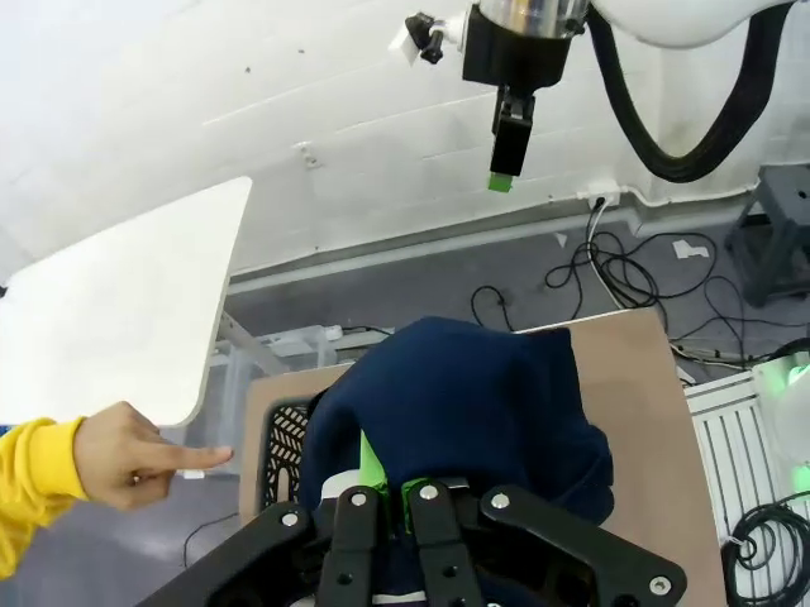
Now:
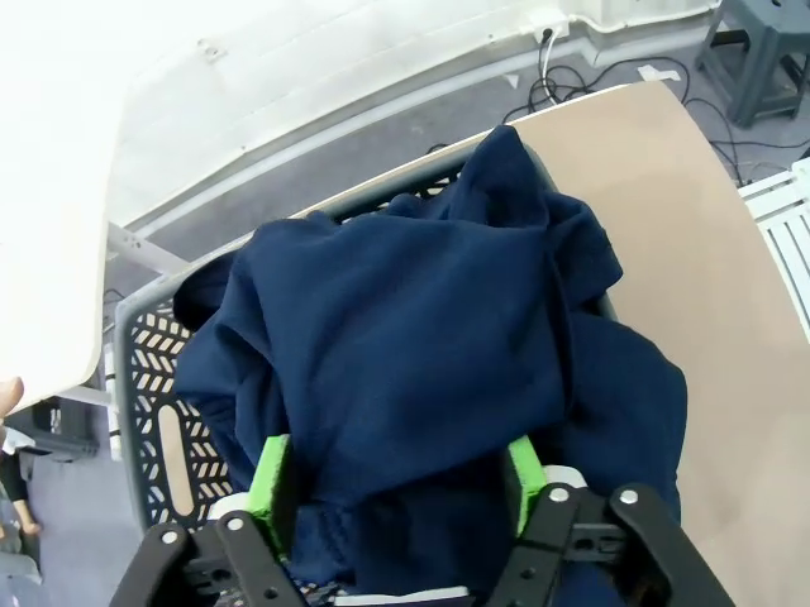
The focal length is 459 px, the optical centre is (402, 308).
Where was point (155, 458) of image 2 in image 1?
[272, 499]
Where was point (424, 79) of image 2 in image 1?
[486, 223]
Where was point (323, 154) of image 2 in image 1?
[385, 272]
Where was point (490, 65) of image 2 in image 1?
[544, 221]
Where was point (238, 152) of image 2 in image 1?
[311, 250]
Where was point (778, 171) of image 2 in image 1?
[780, 348]
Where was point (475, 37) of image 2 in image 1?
[537, 195]
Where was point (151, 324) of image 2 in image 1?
[287, 414]
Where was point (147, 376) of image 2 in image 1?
[278, 446]
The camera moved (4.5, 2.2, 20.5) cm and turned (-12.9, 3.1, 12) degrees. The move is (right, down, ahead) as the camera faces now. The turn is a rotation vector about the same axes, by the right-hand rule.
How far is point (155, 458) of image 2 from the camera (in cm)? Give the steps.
Same point in image 1: (272, 499)
Lens distortion: too large to triangulate
Estimated depth ≈ 27.9 cm
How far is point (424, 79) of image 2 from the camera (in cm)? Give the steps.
Same point in image 1: (486, 223)
Lens distortion: too large to triangulate
Estimated depth ≈ 145.1 cm
